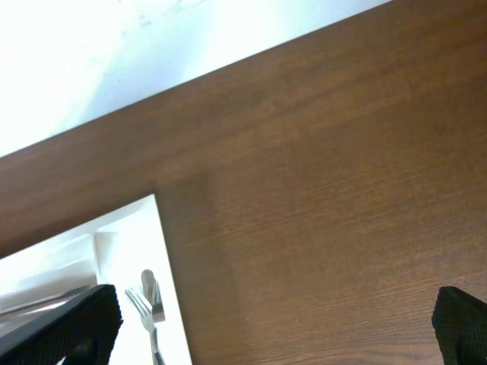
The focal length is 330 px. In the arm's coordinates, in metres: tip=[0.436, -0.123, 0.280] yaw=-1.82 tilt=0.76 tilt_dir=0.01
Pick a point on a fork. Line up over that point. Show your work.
Fork: at (137, 299)
Spot straight below the gripper: (336, 289)
Error right in the image ≈ -0.245 m
Error up in the image ≈ -0.016 m
Image right, in the arm's axes = (cos(yaw), sin(yaw)) = (cos(-1.82), sin(-1.82)) = (-0.247, -0.969)
Image up, in the arm's axes = (-sin(yaw), cos(yaw)) = (0.969, -0.247)
Move = error right × image right + error up × image up = -0.245 × (-0.247, -0.969) + (-0.016) × (0.969, -0.247) = (0.045, 0.241) m
Target = tip + move = (0.436, -0.123) + (0.045, 0.241) = (0.481, 0.118) m
Length of the move = √(0.045² + 0.241²) = 0.245 m
Lined up before the move (within 0.02 m)? 0.245 ≥ 0.02, so no
